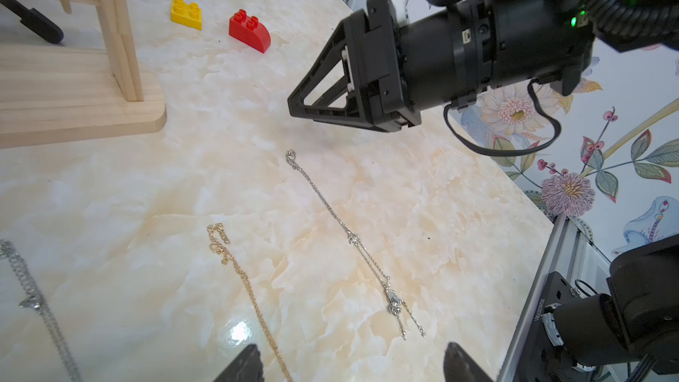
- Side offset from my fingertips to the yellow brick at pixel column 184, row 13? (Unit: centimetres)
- Taken left-right from the claw, the yellow brick at pixel column 184, row 13 is located 20.4 centimetres to the left.
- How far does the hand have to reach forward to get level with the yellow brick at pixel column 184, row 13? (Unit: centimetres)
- The forward offset of the yellow brick at pixel column 184, row 13 from the gripper's fingertips along the gripper's pointing direction is 31.1 centimetres.
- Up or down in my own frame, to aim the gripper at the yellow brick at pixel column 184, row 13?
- In gripper coordinates, the vertical direction toward the yellow brick at pixel column 184, row 13 is up.
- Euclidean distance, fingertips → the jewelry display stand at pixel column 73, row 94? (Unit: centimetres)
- Right now, the jewelry display stand at pixel column 73, row 94 is 27.1 centimetres from the gripper tips.
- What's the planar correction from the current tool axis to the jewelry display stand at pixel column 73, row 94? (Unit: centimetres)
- To line the gripper up with the jewelry display stand at pixel column 73, row 94 in its own frame, it should move 21.4 centimetres to the left and 8.0 centimetres up.
